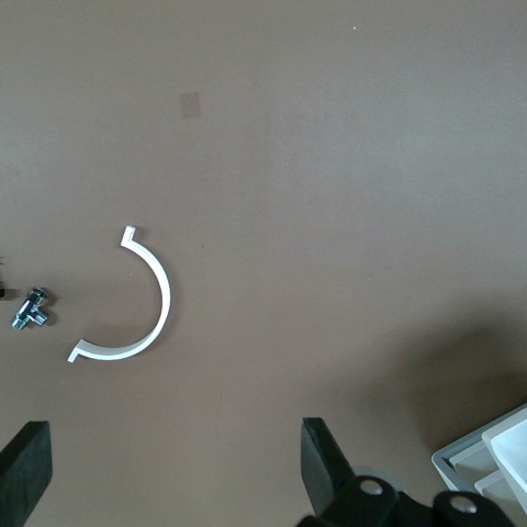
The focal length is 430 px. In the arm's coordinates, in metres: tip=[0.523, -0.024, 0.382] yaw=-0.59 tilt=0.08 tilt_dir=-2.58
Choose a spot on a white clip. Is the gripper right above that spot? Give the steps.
White clip: pixel (86, 348)
Spot straight below the gripper: (207, 268)
Offset right in the picture ~ -0.161 m
Offset up in the picture ~ -0.101 m
Picture right, in the arm's axes = (cos(yaw), sin(yaw)) = (cos(-0.59), sin(-0.59)) = (0.831, -0.556)
Picture up, in the arm's axes = (-sin(yaw), cos(yaw)) = (0.556, 0.831)
Move = offset right * picture right + offset up * picture up = -0.161 * (0.831, -0.556) + (-0.101) * (0.556, 0.831) = (-0.190, 0.006) m
Goal = tip + move = (0.523, -0.024) + (-0.190, 0.006) = (0.333, -0.018) m
Length of the move = sqrt((-0.190)**2 + 0.006**2) = 0.190 m
Lined up (within 0.02 m)? 0.190 >= 0.02, so no
